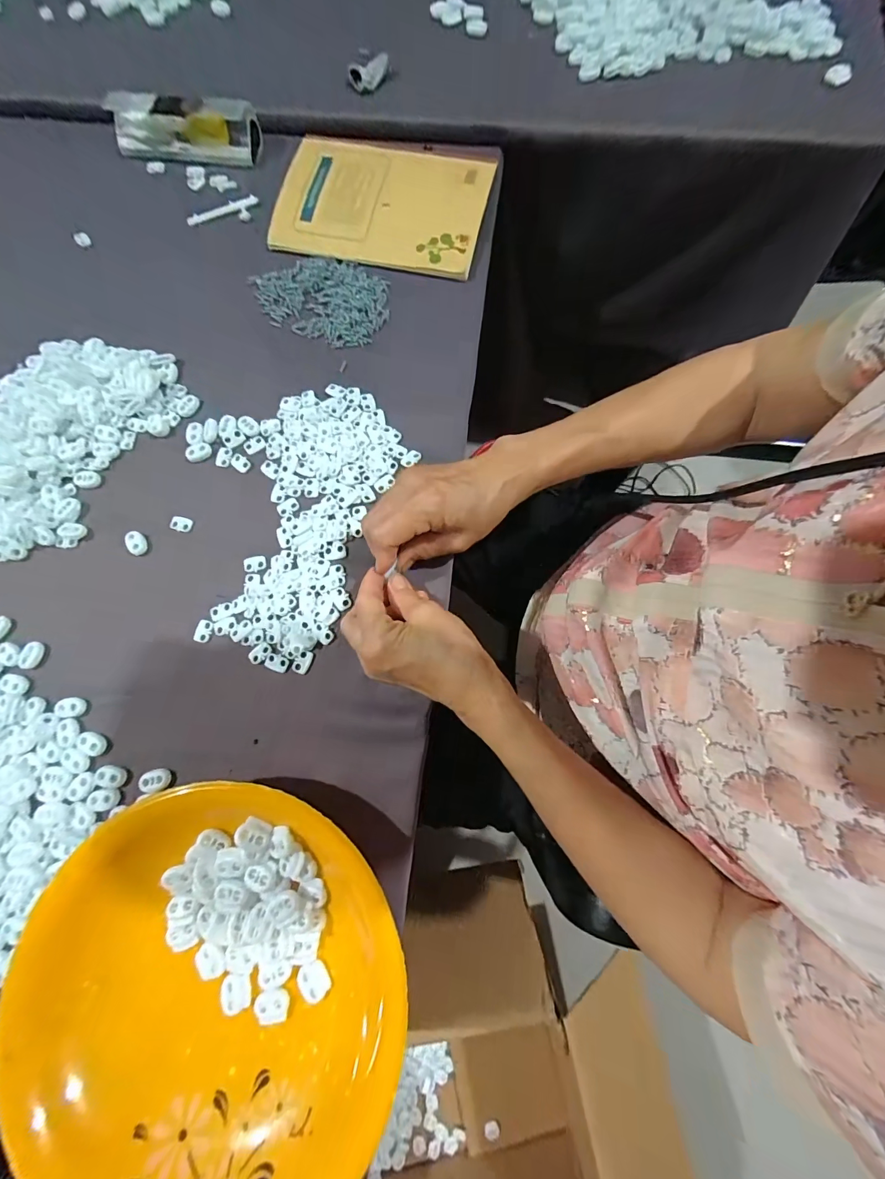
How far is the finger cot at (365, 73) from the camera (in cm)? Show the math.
Endpoints: (347, 71), (389, 71)
Physical size ~ 4.5 cm
Size in pixels = 389 - 347 = 42 px
Focal length ~ 400 px
Distance = focal length * physical size / size in pixels = 400 * 4.5 / 42 = 42.9 cm
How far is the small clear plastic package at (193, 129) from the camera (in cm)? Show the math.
Endpoints: (114, 124), (261, 135)
Physical size ~ 15.7 cm
Size in pixels = sqrt((261 - 114)**2 + (135 - 124)**2) = 147 px
Distance = focal length * physical size / size in pixels = 400 * 15.7 / 147 = 42.7 cm
